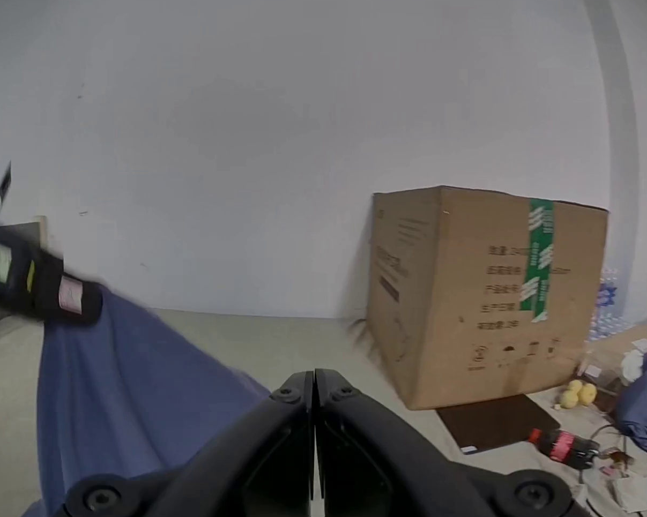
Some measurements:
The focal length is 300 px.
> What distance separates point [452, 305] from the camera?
about 585 mm
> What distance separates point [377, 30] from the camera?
about 1006 mm
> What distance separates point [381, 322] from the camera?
about 947 mm
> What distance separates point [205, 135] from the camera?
about 1058 mm
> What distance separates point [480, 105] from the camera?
about 1083 mm
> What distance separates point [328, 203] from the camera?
about 1135 mm
